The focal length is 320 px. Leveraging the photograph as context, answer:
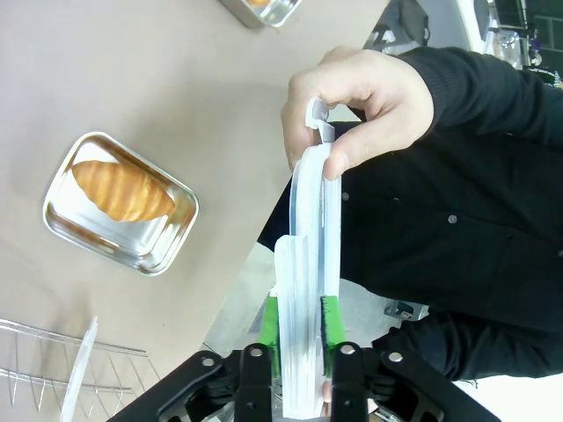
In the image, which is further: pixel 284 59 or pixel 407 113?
pixel 284 59

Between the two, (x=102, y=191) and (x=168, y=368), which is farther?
(x=168, y=368)

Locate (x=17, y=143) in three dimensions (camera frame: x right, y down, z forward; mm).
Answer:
(-314, -90, 276)

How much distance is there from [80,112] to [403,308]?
11.525 feet

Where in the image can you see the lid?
[309,229]

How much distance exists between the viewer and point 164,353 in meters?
0.492

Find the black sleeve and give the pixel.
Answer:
(475, 97)

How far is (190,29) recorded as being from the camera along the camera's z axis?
384 millimetres

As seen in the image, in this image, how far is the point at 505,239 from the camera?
0.367 metres

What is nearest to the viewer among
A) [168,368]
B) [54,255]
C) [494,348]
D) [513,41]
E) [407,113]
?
[407,113]

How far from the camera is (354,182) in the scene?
546 mm

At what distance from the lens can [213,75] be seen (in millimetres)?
431

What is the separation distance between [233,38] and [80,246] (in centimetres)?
37.6

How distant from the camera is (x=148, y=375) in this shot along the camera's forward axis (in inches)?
18.87

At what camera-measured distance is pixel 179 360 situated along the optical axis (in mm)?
520

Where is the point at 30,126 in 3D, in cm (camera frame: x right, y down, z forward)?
(-29.9, -11.1, 28.3)

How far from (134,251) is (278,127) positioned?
0.313 m

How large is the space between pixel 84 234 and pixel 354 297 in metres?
2.584

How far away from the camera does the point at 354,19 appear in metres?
0.593
